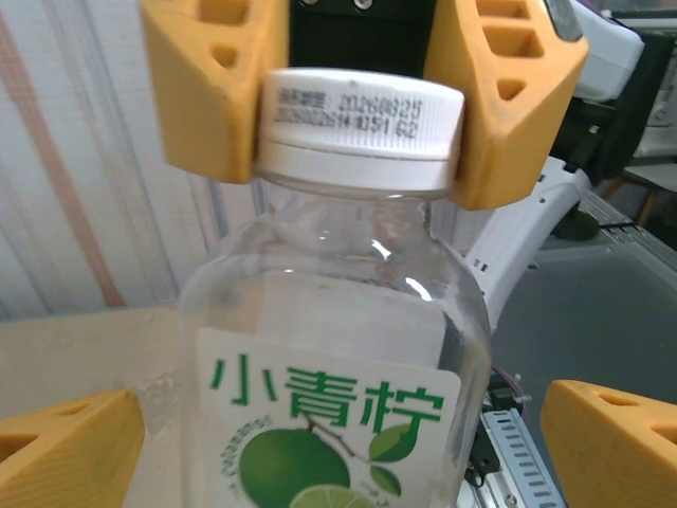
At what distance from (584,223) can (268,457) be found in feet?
3.079

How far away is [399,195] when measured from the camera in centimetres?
6.8

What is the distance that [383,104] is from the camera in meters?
0.063

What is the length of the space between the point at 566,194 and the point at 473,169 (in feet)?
1.227

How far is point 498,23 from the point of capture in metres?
0.083

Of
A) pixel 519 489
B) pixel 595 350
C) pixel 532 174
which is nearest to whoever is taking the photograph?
pixel 532 174

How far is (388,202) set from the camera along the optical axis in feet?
0.231

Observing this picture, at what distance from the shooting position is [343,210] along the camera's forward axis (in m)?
0.071

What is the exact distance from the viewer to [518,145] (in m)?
0.073

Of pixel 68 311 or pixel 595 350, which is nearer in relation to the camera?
pixel 595 350

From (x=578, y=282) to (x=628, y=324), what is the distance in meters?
0.109

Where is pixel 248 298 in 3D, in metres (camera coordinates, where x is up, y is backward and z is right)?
(-0.008, -0.071, -0.015)

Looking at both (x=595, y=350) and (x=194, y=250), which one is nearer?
(x=595, y=350)

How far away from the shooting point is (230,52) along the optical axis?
71 mm

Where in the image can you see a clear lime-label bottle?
(339, 370)

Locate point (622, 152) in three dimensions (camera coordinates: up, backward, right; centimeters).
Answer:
(9.2, -38.3, 27.1)

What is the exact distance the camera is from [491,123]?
68mm

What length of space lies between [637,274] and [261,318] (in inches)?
33.46
